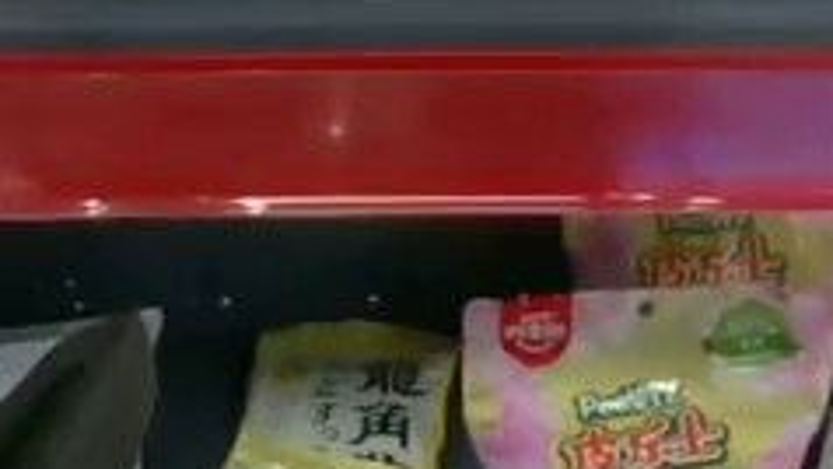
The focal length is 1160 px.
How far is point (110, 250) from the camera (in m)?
0.72
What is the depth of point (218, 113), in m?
0.28
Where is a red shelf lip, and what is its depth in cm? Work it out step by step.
Pixel: (40, 134)
Endpoints: (253, 55), (254, 212)
Apparent size = √((254 − 253)² + (212 − 55)²) = 157 px
Actual size ≈ 3.8 cm
Distance from the camera = focal length × actual size / apparent size = 1160 × 3.8 / 157 = 28.1 cm
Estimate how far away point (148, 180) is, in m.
0.28
